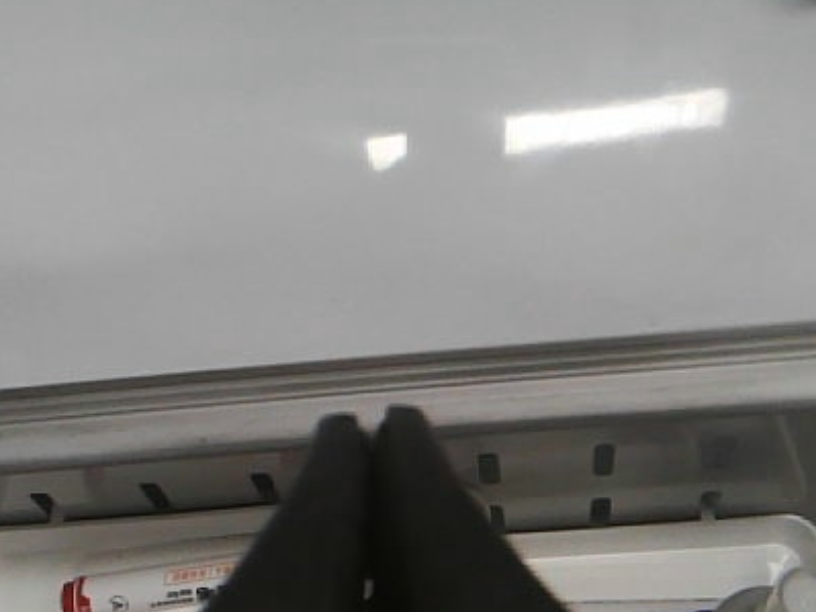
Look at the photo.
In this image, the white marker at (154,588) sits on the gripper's left.
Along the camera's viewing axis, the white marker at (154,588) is 36.1 cm out.
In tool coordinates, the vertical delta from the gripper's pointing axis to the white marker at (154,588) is 18.2 cm down.
